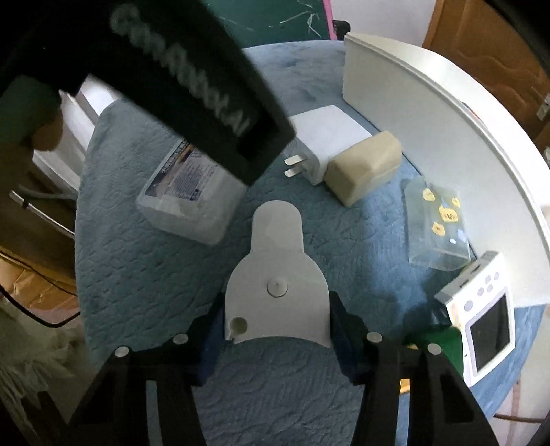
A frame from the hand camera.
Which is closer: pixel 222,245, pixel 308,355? Pixel 308,355 is in front.
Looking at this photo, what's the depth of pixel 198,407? Its depth is about 95 millimeters.
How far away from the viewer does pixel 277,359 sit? Roughly 108 millimeters from the viewpoint.
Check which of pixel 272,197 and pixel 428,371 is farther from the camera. It's pixel 272,197.
